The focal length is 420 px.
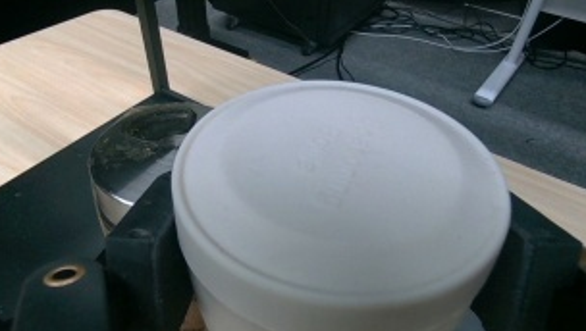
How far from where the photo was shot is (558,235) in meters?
0.072

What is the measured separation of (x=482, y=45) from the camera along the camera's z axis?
2.074m

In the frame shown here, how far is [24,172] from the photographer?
10.96 inches

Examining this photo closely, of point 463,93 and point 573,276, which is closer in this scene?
point 573,276

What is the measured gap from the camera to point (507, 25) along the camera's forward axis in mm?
2109

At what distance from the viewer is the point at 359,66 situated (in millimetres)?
1910

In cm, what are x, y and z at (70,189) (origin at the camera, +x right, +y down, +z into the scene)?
(-14.6, 1.6, 27.0)

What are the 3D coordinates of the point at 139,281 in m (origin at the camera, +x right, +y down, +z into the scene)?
(-0.025, 0.019, 0.069)

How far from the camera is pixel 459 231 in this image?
0.210 feet

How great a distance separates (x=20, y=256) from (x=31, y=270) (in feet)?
0.042

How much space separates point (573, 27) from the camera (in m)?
1.983

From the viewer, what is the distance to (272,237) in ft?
0.202

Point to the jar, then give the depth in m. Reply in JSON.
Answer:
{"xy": [137, 141], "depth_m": 0.142}

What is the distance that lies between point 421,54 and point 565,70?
0.692 m

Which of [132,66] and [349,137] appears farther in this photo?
[132,66]

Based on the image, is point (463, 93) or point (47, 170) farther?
point (463, 93)

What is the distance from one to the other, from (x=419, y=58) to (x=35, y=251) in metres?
2.006

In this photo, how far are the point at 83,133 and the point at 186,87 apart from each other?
103 millimetres

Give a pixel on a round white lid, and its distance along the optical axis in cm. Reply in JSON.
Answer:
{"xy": [340, 189], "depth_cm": 6.9}
